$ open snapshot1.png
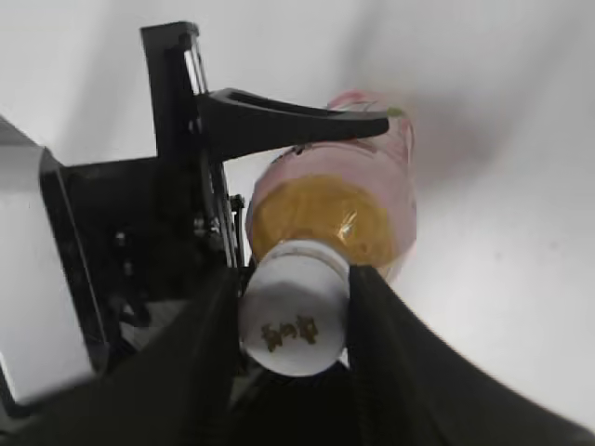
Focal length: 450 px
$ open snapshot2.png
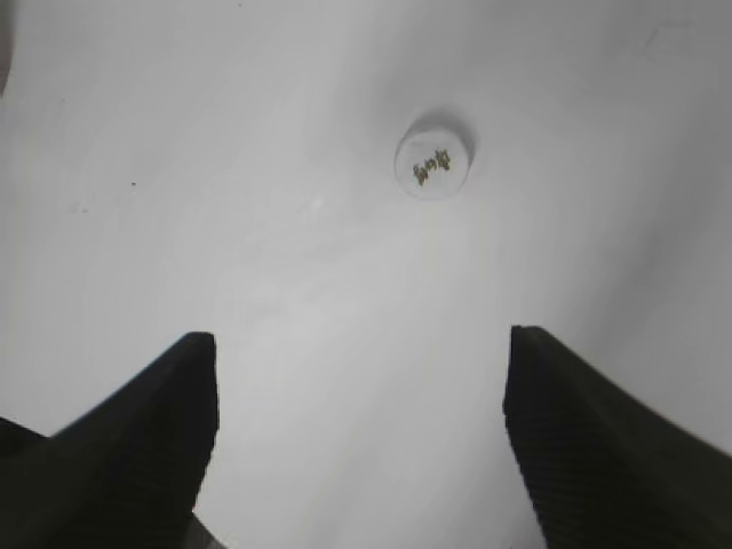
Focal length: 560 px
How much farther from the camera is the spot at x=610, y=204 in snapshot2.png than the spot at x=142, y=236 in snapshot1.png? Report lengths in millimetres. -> 39 mm.
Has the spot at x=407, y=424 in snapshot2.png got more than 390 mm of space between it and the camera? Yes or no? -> No.
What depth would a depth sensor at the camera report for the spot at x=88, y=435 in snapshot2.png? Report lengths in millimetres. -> Around 79 mm.
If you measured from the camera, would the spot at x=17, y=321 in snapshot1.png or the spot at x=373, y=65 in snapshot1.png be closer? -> The spot at x=17, y=321 in snapshot1.png.
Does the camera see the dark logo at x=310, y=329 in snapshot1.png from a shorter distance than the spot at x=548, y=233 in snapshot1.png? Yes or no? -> Yes.
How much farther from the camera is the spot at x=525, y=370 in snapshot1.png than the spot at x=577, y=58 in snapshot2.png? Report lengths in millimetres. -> 90 mm.
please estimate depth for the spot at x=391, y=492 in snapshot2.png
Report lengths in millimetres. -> Around 289 mm.
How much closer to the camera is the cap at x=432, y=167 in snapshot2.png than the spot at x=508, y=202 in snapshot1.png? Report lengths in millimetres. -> 81 mm.
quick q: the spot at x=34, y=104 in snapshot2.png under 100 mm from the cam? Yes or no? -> No.
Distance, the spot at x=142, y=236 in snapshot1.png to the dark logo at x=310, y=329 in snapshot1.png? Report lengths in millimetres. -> Around 99 mm.
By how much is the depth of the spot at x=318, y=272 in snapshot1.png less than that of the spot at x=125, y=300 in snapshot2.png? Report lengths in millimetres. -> 156 mm.
